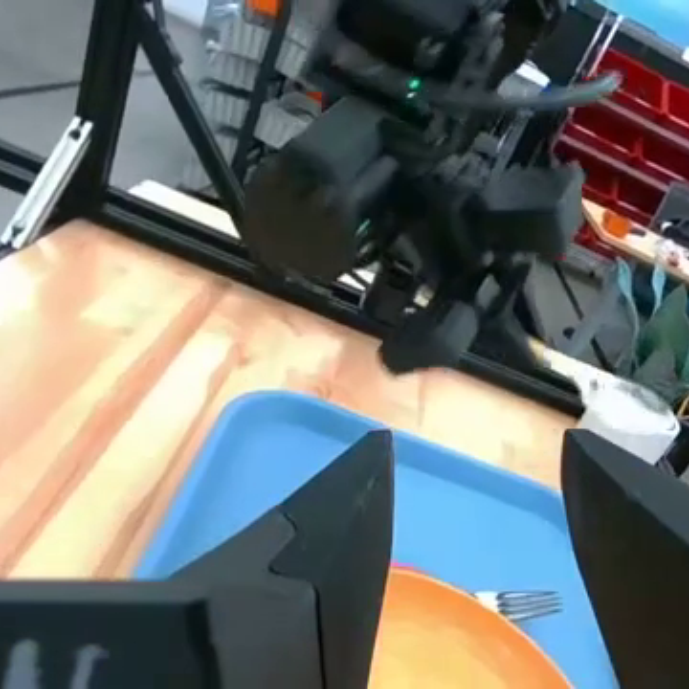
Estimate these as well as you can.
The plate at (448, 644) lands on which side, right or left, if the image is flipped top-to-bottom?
right

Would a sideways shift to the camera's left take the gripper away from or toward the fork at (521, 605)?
away from

